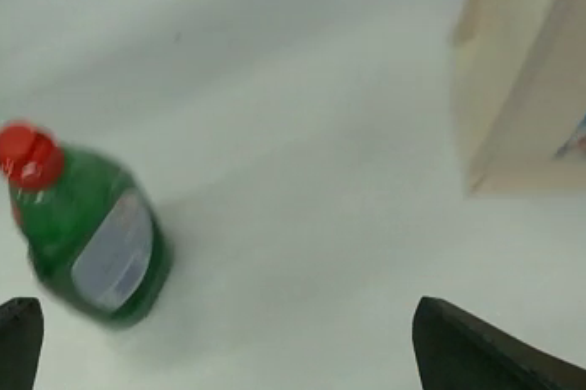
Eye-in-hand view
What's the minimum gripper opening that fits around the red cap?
That'd be about 33mm.
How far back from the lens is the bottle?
About 351mm.
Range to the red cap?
The camera is 309mm from the red cap.
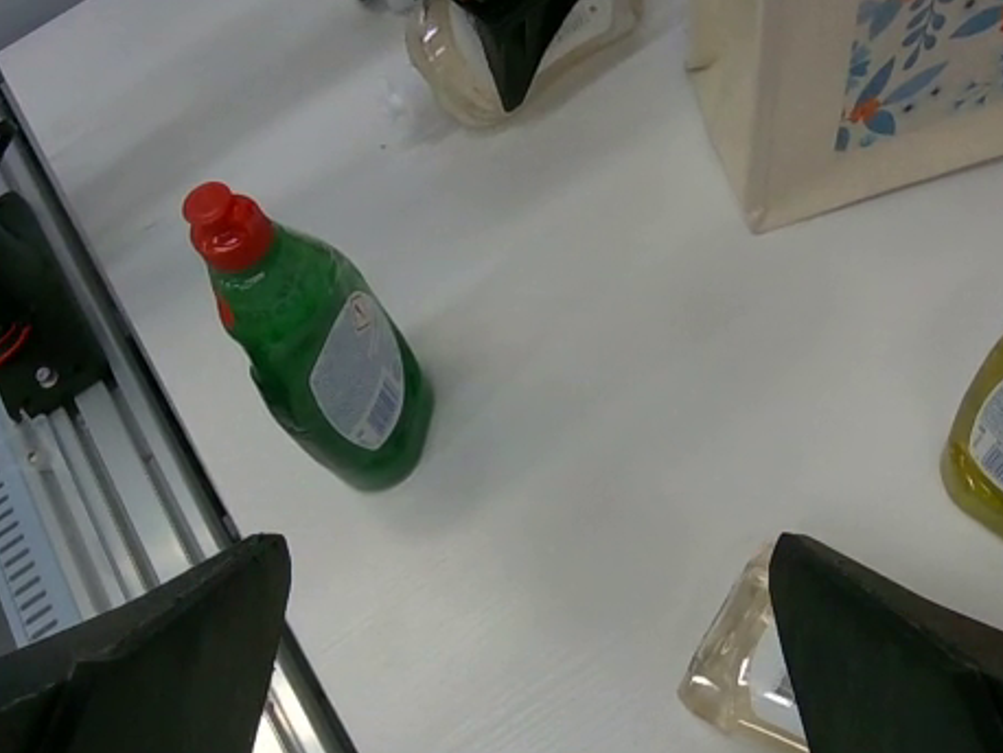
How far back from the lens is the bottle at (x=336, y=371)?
About 401mm.
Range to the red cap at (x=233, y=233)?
The camera is 331mm from the red cap at (x=233, y=233).
